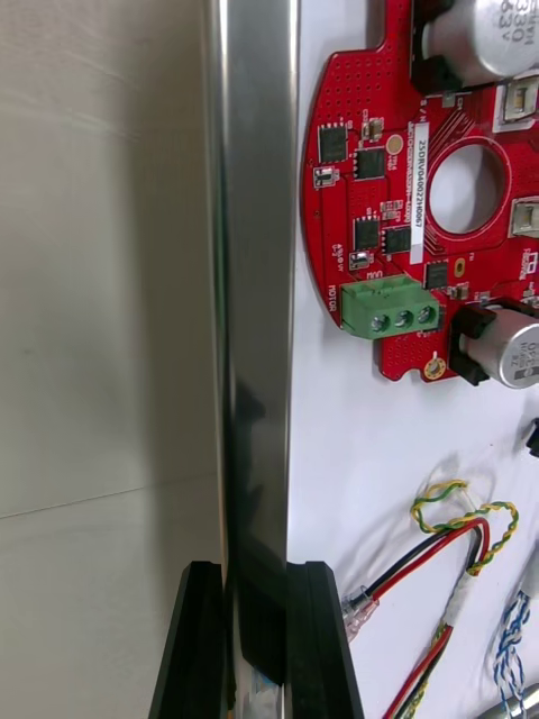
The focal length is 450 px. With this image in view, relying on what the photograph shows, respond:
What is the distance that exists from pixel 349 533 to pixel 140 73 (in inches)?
6.37

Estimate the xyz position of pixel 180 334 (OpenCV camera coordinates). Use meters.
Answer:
(-0.020, -0.006, 0.114)

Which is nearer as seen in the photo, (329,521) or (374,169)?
(374,169)

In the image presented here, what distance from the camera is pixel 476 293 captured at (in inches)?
5.65

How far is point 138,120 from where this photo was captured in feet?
0.31

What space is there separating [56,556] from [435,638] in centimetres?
18.4

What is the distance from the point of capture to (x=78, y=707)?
5.77 inches

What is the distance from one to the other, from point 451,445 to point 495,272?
69 mm

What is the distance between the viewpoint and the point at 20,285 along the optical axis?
98 millimetres

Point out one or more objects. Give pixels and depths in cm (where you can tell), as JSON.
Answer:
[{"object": "tray", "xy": [253, 281]}, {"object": "counter", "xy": [343, 438], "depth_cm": 15.5}, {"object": "red board", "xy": [381, 225], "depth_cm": 12.6}]

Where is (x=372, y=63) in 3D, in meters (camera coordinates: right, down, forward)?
(0.028, -0.074, 0.110)

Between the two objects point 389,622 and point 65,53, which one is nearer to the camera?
point 65,53

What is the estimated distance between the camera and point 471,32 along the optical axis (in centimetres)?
9.2

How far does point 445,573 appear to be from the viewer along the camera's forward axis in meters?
0.20

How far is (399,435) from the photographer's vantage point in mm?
162

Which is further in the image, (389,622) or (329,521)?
(389,622)

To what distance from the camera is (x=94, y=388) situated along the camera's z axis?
0.11 m
